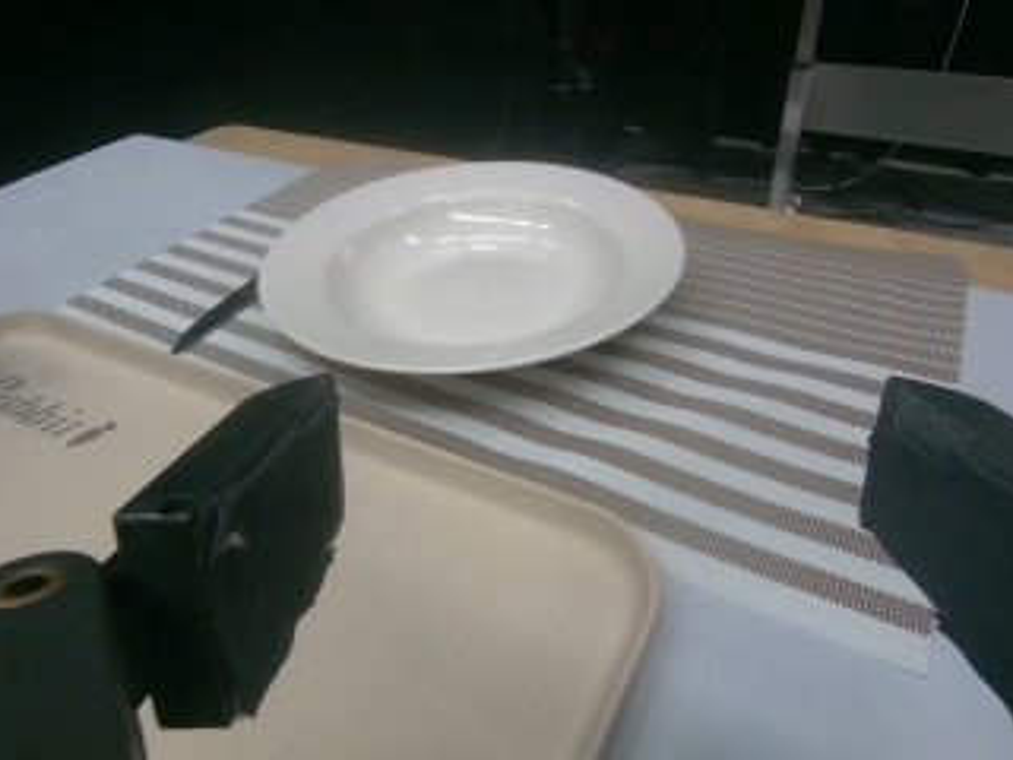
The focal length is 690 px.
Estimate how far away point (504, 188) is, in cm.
42.0
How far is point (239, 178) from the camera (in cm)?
53.0
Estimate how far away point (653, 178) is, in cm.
203.2
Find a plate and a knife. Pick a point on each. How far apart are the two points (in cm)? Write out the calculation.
Plate: at (473, 267), depth ≈ 39.0 cm
Knife: at (242, 296), depth ≈ 38.6 cm
Offset across the image ≈ 13.1 cm
Depth offset = 39.0 − 38.6 = 0.4 cm
Straight-line distance = √(offset across the image² + depth offset²) = √(13.1² + 0.4²) = 13.1 cm
